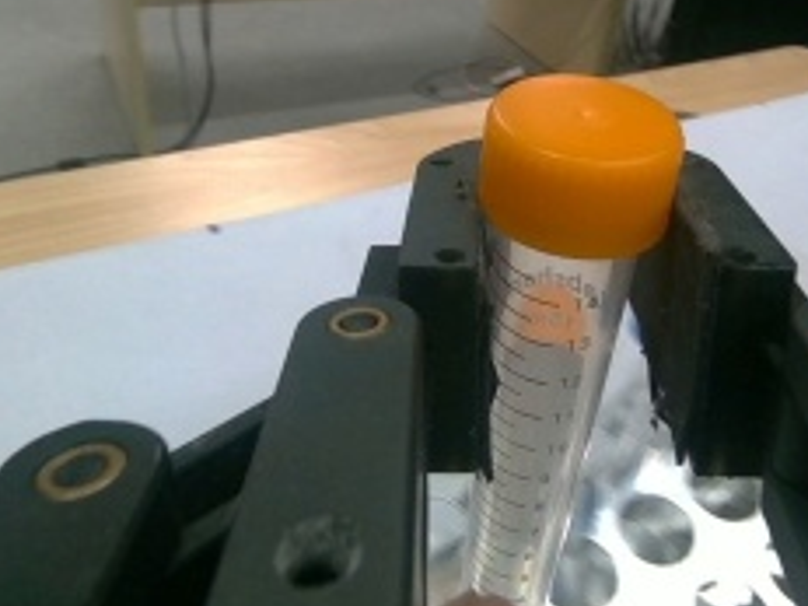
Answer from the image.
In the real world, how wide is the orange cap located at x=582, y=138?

around 23mm

